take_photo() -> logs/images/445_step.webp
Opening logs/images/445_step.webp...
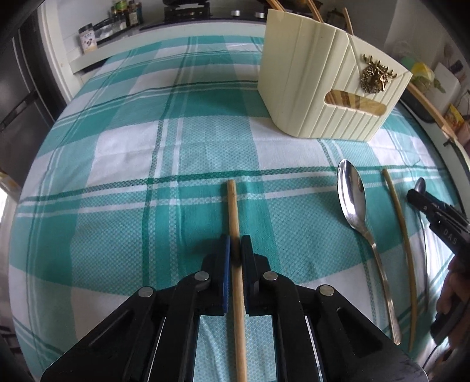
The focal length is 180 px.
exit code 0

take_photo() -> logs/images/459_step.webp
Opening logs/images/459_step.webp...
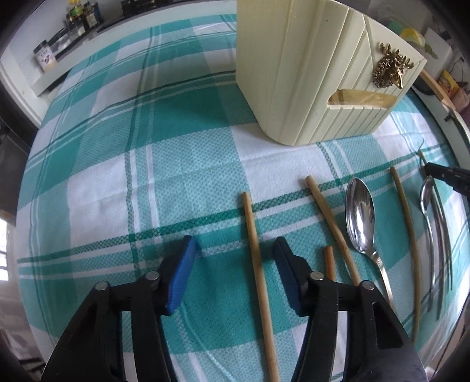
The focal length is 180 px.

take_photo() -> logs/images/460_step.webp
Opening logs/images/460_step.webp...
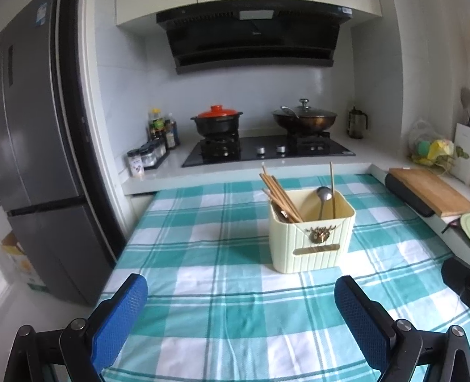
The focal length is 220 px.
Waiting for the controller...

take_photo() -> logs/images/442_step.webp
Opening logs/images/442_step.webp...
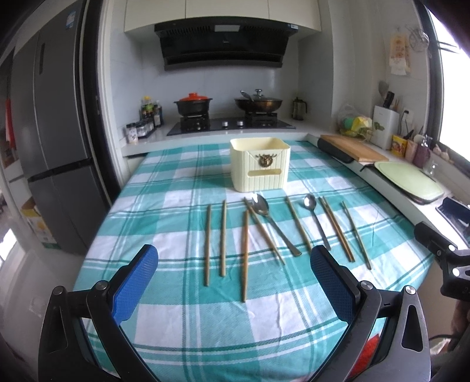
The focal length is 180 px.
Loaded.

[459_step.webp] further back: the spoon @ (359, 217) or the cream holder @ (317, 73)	The spoon.
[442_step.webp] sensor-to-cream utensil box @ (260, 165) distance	48 cm.
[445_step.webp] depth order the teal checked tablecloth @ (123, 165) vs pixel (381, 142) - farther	Pixel (381, 142).
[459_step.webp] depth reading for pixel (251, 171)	14 cm.
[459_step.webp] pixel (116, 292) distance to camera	6 cm.
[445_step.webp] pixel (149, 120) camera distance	19 cm.
